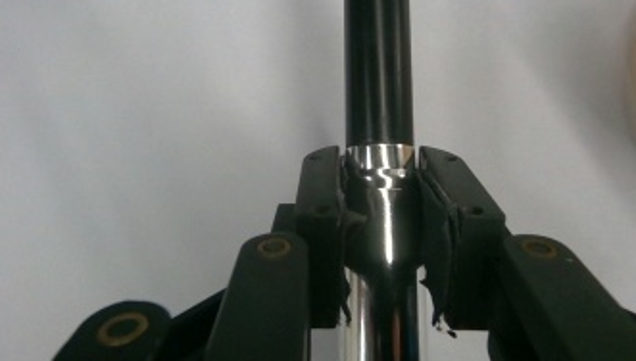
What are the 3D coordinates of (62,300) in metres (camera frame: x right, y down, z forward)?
(-0.099, 0.047, 0.169)

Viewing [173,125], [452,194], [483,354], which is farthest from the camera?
[173,125]

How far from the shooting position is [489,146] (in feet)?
0.52

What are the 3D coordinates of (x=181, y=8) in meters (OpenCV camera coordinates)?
(-0.058, -0.073, 0.177)

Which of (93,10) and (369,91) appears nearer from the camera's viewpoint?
(369,91)

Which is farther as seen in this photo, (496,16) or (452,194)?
(496,16)

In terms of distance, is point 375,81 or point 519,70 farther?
point 519,70

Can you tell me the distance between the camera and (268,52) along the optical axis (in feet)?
0.56

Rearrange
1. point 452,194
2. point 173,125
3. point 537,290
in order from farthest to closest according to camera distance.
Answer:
point 173,125, point 452,194, point 537,290

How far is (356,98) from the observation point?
9.4 centimetres

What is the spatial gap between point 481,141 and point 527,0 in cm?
6.3

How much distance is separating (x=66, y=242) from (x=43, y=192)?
0.02m

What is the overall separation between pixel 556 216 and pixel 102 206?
0.18 metres

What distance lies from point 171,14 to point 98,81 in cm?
4.1

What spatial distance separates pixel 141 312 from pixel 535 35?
0.556 ft

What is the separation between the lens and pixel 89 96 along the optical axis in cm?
17.6

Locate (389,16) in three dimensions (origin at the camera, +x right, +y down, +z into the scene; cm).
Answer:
(1.6, -3.7, 9.3)

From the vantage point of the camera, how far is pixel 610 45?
158mm

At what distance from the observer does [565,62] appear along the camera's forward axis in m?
0.16

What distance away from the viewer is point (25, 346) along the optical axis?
16.8 centimetres

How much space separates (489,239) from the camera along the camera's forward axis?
75 mm

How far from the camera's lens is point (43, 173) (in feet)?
0.57

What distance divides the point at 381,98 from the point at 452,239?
3.5 centimetres
